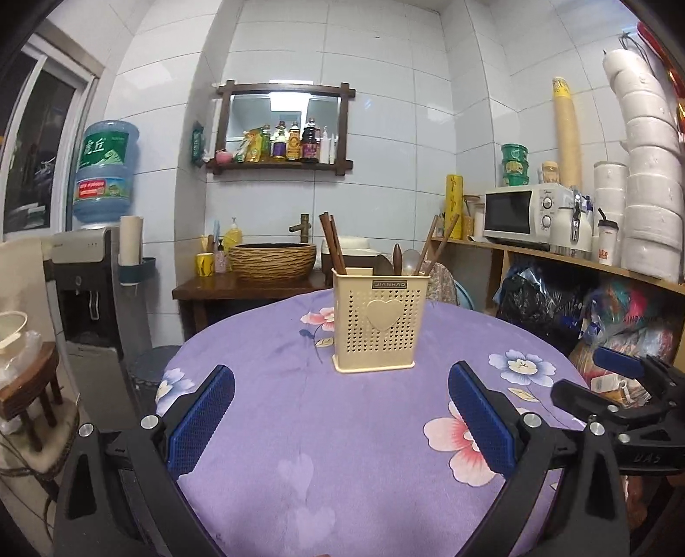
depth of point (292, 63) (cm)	116.6
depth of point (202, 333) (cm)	48.8
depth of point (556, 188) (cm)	71.0
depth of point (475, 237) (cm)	115.7
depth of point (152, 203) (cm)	82.8
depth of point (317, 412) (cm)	29.4
